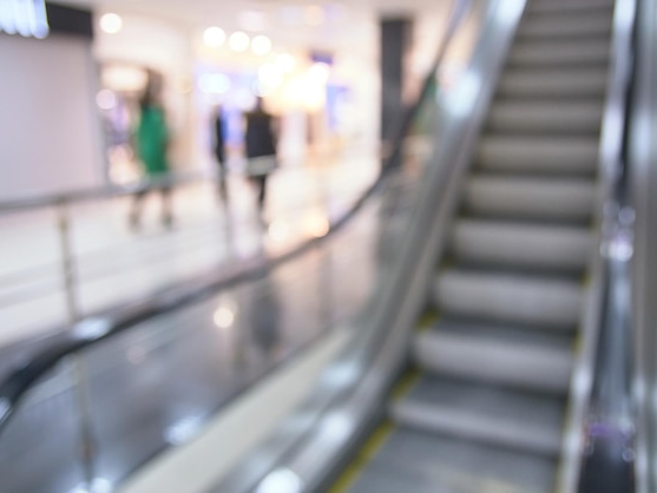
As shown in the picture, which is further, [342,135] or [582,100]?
[342,135]

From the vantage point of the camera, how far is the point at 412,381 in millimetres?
2363

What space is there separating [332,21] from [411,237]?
689 centimetres

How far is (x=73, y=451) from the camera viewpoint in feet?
8.20

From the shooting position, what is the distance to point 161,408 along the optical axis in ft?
9.47

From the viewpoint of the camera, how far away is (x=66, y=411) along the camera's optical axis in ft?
9.17

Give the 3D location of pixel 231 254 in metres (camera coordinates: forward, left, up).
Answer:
(4.59, 0.77, -0.06)

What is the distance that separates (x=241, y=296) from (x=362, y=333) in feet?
5.51

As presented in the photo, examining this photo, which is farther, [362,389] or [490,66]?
[490,66]

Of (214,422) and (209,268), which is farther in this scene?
(209,268)

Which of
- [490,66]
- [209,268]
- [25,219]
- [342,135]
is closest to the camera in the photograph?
[490,66]

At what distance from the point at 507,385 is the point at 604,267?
77cm

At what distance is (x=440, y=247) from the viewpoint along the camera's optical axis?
8.75 feet

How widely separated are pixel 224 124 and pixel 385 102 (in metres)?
3.98

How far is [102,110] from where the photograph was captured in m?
3.27

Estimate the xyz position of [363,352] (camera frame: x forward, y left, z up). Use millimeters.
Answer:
(2266, -139, -414)

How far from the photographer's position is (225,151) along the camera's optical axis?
6.80 m

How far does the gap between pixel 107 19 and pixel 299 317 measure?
228 cm

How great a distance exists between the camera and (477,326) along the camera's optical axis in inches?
95.4

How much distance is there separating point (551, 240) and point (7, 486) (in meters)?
2.43

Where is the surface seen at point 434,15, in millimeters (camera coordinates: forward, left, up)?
(9345, -1714, 3724)

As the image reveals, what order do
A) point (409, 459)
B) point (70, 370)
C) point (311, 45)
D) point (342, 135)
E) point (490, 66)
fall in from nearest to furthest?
point (409, 459) → point (70, 370) → point (490, 66) → point (311, 45) → point (342, 135)

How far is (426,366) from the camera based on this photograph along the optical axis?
2.42 metres
